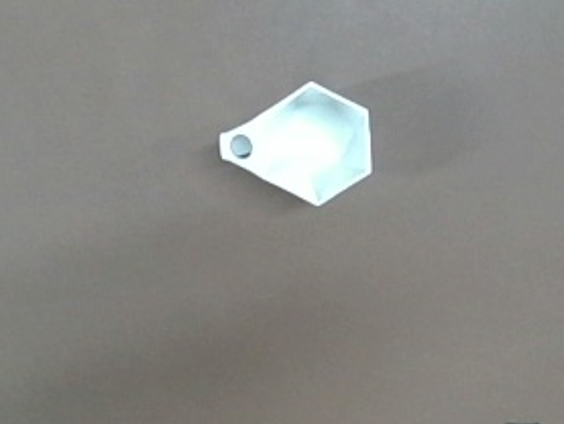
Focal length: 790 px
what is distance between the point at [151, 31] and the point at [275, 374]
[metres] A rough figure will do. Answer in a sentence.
From the point at [151, 31] to the point at [275, 374] it is 0.31 metres.
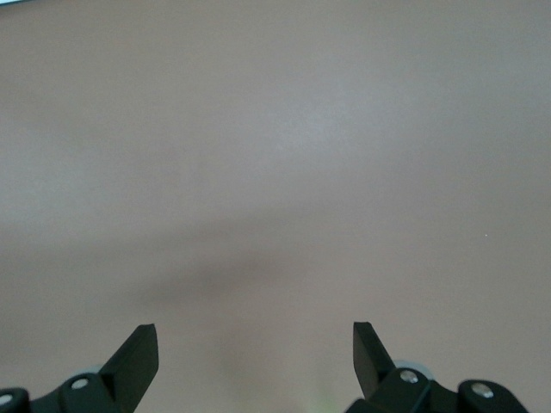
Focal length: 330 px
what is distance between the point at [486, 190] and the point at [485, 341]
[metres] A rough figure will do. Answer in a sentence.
From the point at [486, 190] to the point at [485, 341] it is 0.31 metres.
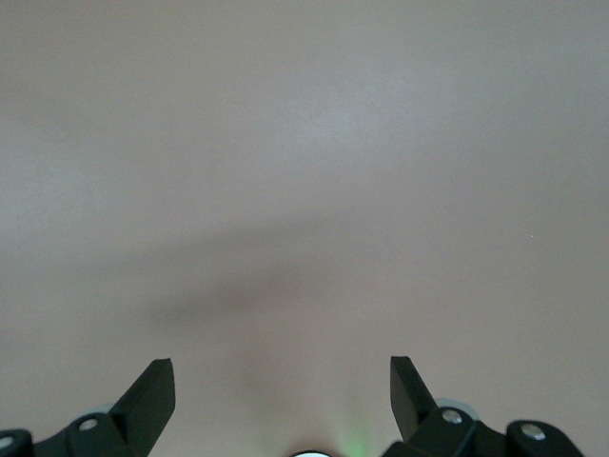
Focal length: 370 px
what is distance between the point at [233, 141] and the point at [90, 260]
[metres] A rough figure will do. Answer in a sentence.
From the point at [233, 141] to the point at [90, 260] it is 0.33 metres.
